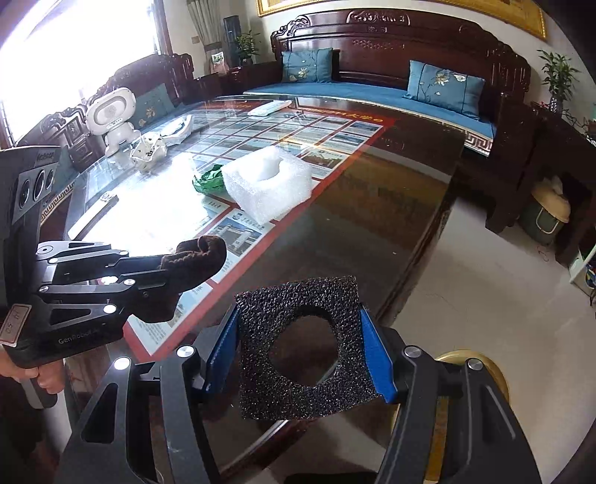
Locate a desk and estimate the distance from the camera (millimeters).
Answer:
(x=410, y=194), 287mm
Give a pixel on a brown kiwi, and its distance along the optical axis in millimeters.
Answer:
I'd need a view that shows the brown kiwi, and this one doesn't.
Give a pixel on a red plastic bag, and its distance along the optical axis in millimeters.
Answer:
I can't find the red plastic bag in this picture.
